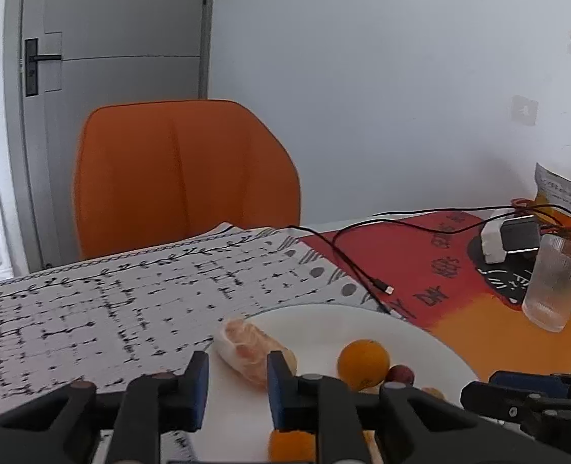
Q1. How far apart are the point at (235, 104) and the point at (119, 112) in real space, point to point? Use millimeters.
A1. 263 mm

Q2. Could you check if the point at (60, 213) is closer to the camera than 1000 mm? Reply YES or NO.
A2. NO

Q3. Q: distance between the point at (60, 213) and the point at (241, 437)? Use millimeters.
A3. 1511 mm

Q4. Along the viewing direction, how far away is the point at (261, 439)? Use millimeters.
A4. 208 mm

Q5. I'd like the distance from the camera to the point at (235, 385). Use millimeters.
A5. 232 mm

